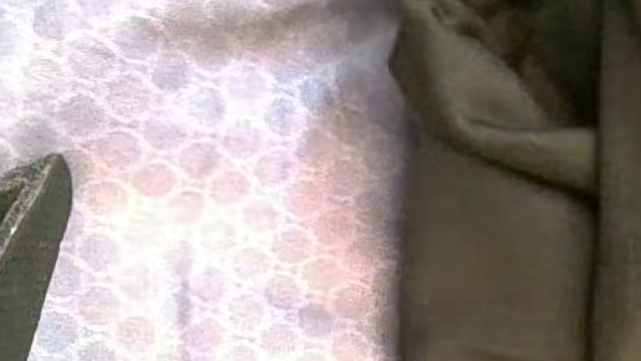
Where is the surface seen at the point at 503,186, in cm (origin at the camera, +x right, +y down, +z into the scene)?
(2.9, 0.1, 13.0)

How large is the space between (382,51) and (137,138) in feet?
0.138

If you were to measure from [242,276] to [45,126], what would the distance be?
4.0cm

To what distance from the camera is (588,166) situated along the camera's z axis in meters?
0.129

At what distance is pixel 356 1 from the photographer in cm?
13.1

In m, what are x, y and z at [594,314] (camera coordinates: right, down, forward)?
(0.044, 0.022, 0.131)

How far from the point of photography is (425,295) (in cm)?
13.9

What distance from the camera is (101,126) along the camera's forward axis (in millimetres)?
128

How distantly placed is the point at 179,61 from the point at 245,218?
0.027 meters

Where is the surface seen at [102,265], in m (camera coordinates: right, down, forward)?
(-0.036, 0.014, 0.131)

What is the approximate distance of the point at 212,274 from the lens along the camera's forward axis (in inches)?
5.30

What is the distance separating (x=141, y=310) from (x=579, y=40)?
0.083 meters

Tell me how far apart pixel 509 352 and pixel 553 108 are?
4.2 cm

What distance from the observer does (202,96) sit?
130mm

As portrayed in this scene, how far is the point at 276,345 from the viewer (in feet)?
0.457

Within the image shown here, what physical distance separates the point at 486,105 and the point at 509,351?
4.2 centimetres

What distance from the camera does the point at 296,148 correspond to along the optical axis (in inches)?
5.28

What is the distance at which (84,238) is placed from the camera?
130 millimetres
